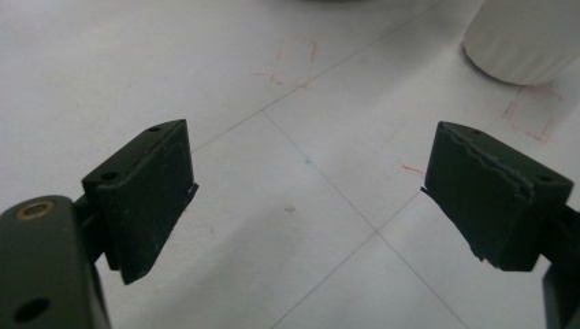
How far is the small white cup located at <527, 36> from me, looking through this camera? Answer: ~16.1 centimeters
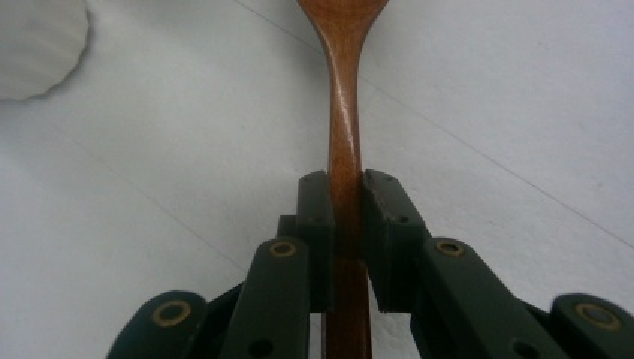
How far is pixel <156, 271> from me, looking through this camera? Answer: ~13.5 centimeters
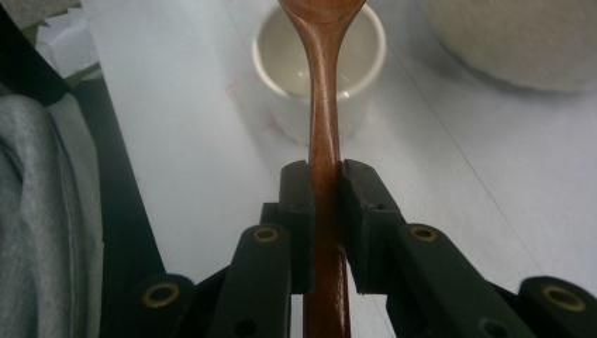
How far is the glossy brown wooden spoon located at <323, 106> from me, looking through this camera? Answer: ~9.8 centimeters
